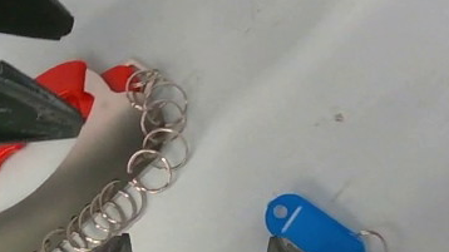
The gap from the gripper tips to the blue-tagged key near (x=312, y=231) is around 0.084 m.
